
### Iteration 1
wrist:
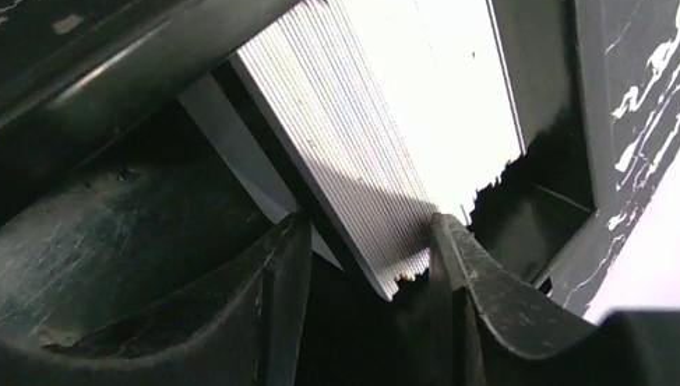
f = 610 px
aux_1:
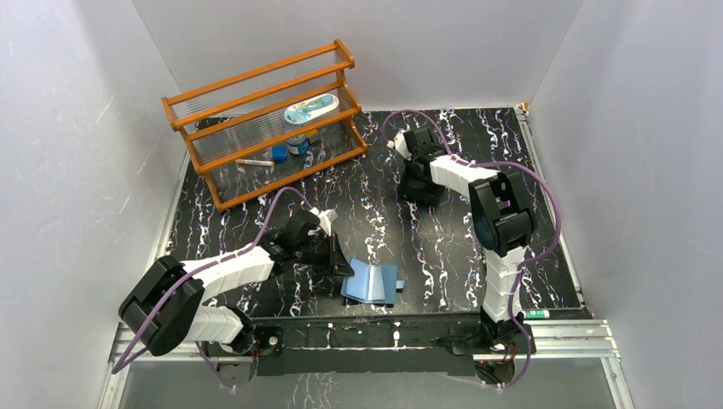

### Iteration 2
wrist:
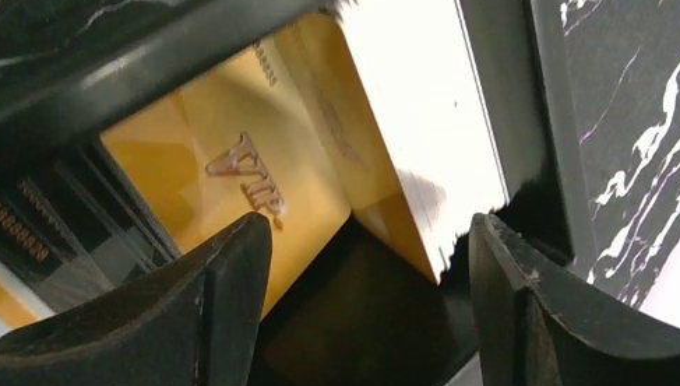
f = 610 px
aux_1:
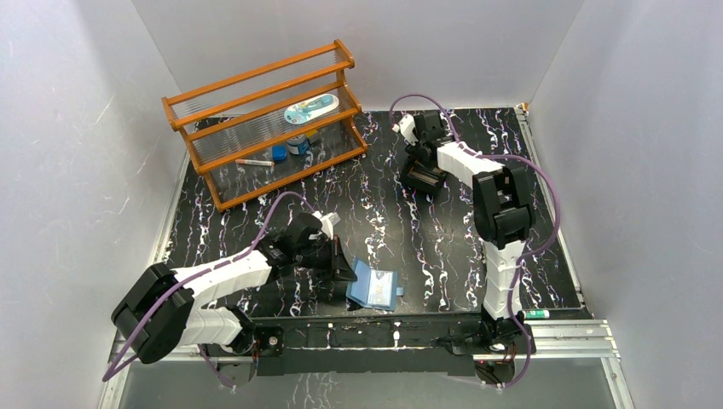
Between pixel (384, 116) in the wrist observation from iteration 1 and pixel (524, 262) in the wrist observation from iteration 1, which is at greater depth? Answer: pixel (524, 262) in the wrist observation from iteration 1
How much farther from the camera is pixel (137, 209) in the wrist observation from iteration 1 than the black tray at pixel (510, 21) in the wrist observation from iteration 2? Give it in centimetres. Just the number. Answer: 3.4
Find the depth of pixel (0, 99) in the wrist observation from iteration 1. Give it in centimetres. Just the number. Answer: 6.3
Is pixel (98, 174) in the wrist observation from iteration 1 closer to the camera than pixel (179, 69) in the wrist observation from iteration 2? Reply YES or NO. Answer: NO.
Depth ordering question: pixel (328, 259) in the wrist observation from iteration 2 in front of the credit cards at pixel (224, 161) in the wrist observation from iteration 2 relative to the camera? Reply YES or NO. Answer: NO.
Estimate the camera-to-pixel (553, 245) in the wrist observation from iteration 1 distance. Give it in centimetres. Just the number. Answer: 15.4
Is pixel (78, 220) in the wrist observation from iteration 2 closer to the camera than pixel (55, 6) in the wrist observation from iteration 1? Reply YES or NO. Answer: NO.
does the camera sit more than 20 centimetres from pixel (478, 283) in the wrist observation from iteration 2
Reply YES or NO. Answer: NO.
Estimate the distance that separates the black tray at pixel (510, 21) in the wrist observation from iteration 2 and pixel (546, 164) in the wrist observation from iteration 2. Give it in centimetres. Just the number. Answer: 4.4
